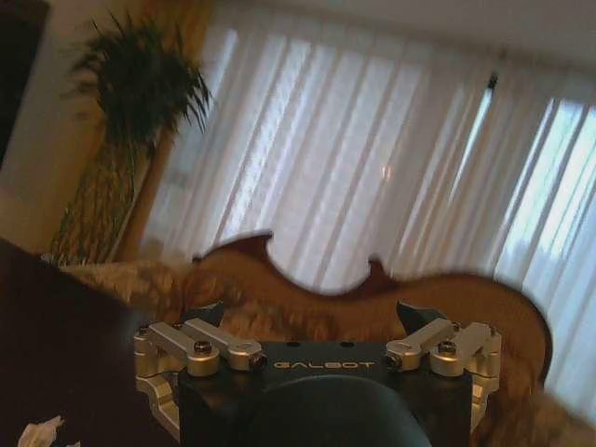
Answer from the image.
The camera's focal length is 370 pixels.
Which is closer to the camera if you compare pixel column 447, row 162 and pixel column 224, row 126? I'd say pixel column 447, row 162.
What is the distance between the camera and pixel column 315, row 19? Approximately 2.40 meters.
What's the 3D distance pixel column 23, row 117 to pixel column 115, row 148? Looks like 0.78 meters.
which is nearer, pixel column 401, row 211 or pixel column 115, row 148 Pixel column 115, row 148, by the look of it.
From this vantage point, how far off is pixel column 437, row 261? Approximately 2.14 meters.
How far away does pixel column 23, row 117 sit from the point where this was shot? It's roughly 2.16 meters from the lens.
